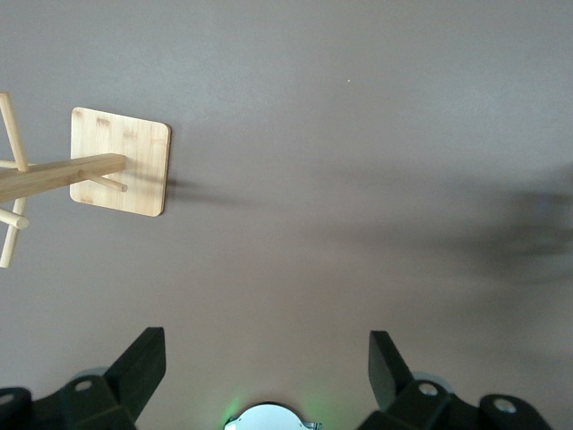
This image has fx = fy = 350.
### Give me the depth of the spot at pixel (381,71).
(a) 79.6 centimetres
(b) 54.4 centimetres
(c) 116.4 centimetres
(b)

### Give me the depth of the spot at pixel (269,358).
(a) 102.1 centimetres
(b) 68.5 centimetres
(b)

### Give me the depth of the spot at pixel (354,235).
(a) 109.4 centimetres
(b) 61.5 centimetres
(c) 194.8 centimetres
(b)

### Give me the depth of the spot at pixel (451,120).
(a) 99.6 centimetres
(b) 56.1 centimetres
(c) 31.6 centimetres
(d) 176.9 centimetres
(b)

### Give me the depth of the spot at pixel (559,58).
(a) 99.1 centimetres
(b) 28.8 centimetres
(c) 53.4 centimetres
(c)

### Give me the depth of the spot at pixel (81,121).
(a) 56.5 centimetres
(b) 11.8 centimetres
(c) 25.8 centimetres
(a)

